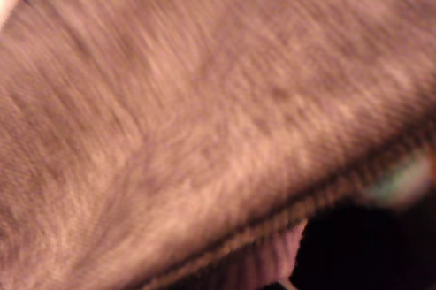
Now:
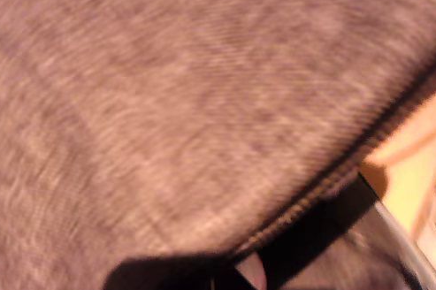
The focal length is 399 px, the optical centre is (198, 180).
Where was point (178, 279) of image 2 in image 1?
moved
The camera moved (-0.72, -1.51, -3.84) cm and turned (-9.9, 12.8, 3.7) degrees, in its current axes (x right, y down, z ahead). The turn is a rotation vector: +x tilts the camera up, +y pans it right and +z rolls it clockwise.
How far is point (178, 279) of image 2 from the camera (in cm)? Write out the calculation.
Match in image 1: it moved, so can't triangulate
Depth by eye ≈ 10.3 cm
